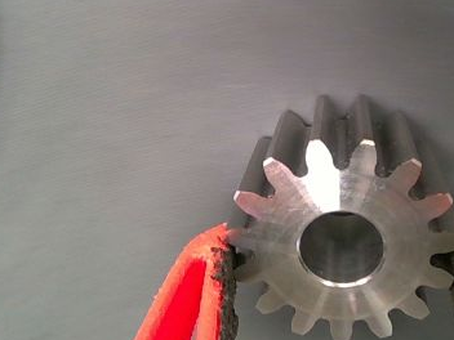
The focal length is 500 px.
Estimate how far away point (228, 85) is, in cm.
10.8
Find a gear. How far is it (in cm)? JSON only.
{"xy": [339, 238], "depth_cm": 9.4}
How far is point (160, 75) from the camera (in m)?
0.108
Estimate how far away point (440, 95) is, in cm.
10.5
